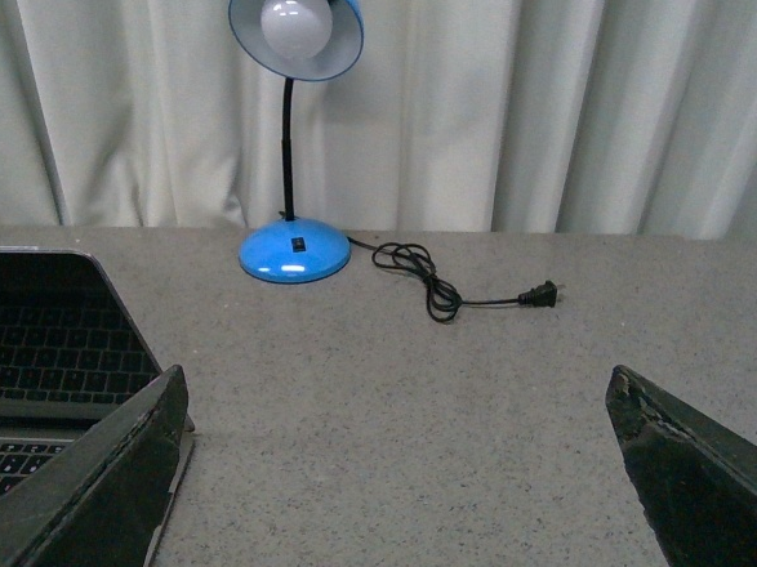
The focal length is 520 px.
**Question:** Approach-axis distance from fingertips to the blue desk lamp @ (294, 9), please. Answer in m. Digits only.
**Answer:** 0.367

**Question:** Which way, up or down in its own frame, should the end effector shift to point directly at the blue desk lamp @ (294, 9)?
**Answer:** up

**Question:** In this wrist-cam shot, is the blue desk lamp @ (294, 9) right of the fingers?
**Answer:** no

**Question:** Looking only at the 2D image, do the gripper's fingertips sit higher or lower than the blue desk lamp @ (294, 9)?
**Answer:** lower

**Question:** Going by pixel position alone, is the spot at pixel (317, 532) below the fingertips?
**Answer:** yes

